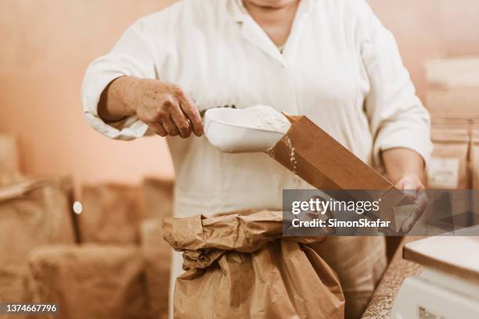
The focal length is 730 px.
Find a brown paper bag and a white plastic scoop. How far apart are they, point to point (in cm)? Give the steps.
Brown paper bag: at (334, 167), depth: about 123.6 cm
White plastic scoop: at (244, 128), depth: about 124.9 cm
Offset in the image plane: about 16.5 cm
Depth offset = 124.9 - 123.6 = 1.3 cm
Distance = sqrt(offset in the image plane^2 + depth offset^2) = sqrt(16.5^2 + 1.3^2) = 16.6 cm
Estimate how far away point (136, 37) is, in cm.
138.3
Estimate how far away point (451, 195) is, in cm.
142.7
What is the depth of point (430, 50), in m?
1.494
